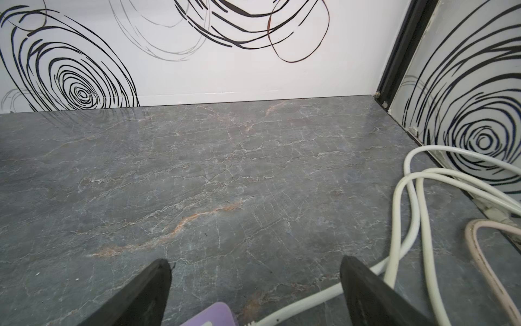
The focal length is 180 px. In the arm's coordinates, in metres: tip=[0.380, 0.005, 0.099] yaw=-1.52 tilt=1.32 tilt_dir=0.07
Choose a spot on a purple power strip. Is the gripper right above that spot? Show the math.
Purple power strip: pixel (218, 315)
Spot straight below the gripper: (259, 312)
Error right in the image ≈ -0.036 m
Error up in the image ≈ -0.001 m
Image right, in the arm's axes = (cos(yaw), sin(yaw)) = (cos(-1.52), sin(-1.52)) = (0.051, -0.999)
Image up, in the arm's axes = (-sin(yaw), cos(yaw)) = (0.999, 0.051)
Move = error right × image right + error up × image up = -0.036 × (0.051, -0.999) + (-0.001) × (0.999, 0.051) = (-0.003, 0.036) m
Goal = tip + move = (0.380, 0.005) + (-0.003, 0.036) = (0.377, 0.041) m
Distance to move = √((-0.003)² + 0.036²) = 0.036 m
Lined up (within 0.02 m)? 0.036 ≥ 0.02, so no
